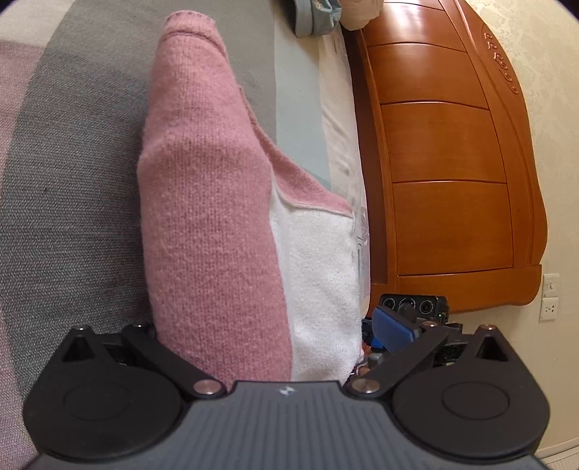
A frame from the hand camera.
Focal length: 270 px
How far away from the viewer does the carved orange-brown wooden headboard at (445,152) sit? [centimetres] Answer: 63.6 centimetres
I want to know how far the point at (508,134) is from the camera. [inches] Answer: 23.5 inches
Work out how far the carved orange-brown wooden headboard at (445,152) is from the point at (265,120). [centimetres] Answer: 61.1 centimetres
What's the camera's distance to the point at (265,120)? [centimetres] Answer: 26.3 centimetres
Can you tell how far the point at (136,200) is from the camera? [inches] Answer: 5.1 inches
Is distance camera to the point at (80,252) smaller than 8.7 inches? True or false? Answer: true
